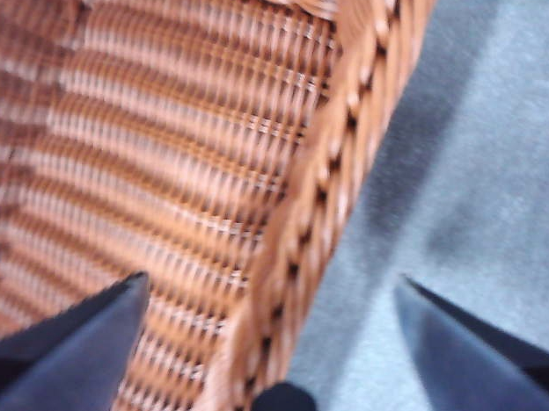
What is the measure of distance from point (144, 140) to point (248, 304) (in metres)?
0.108

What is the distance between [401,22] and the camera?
0.317 ft

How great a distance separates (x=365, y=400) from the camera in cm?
16.2

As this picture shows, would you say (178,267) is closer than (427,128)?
No

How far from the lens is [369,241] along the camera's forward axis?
161 mm

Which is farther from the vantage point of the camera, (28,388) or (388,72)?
(388,72)

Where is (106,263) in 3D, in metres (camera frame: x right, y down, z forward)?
(-0.080, 0.028, 0.191)

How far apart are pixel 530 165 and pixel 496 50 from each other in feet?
0.145

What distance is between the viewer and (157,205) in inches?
7.17

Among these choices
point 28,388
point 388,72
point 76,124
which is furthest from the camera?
point 76,124

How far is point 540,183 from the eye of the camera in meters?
0.141

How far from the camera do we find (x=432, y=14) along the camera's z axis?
15.3 centimetres

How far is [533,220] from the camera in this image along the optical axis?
142 millimetres

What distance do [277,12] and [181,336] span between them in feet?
0.486

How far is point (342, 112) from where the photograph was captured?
10.4 cm

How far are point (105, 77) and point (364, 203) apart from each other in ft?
0.445

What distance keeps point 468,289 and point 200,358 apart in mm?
117

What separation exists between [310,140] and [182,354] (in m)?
0.112

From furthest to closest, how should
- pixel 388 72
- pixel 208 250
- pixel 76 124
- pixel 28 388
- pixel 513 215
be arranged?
pixel 76 124 → pixel 208 250 → pixel 513 215 → pixel 388 72 → pixel 28 388

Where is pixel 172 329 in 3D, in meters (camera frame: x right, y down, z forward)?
(-0.047, 0.057, 0.183)

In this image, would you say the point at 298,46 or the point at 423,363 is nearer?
the point at 423,363

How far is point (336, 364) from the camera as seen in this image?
0.545 ft

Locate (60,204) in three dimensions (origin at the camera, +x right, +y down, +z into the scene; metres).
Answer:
(-0.106, -0.001, 0.199)
